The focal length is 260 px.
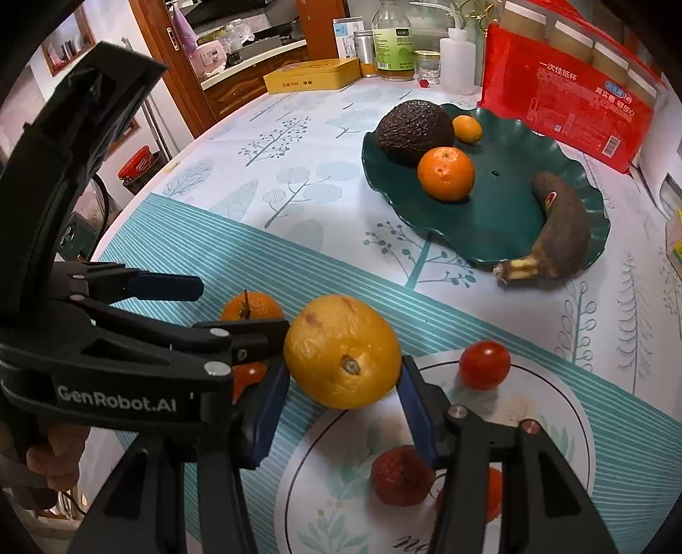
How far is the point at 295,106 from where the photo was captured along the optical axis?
350 millimetres

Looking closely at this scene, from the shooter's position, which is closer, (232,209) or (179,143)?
(232,209)

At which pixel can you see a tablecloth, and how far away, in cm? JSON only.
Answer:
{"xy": [298, 187], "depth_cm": 22.8}

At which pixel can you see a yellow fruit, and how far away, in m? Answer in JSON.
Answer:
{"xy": [343, 351], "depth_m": 0.099}

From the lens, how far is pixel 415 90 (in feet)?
1.084

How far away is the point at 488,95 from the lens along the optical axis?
24.7 cm

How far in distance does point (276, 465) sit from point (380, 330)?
0.100 m

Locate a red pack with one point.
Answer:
(567, 114)

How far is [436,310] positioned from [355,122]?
0.268m

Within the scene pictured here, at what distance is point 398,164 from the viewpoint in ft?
0.660

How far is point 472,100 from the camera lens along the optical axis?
0.300 meters

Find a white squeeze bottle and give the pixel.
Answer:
(458, 64)

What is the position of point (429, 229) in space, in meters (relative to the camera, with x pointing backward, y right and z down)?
(-0.149, 0.053, -0.039)

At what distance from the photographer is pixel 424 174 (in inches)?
6.84

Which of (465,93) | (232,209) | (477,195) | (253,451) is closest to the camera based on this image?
(253,451)

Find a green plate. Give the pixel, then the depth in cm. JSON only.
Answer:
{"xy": [503, 217], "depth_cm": 17.1}

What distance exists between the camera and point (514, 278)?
118 mm

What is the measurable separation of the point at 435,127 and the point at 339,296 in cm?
16.8

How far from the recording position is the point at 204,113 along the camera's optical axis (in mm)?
847

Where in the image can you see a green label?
[392, 41]

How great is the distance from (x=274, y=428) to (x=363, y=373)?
0.041m

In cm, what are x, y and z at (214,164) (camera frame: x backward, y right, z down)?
(-29.4, -17.4, -17.6)

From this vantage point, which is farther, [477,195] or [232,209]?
[232,209]
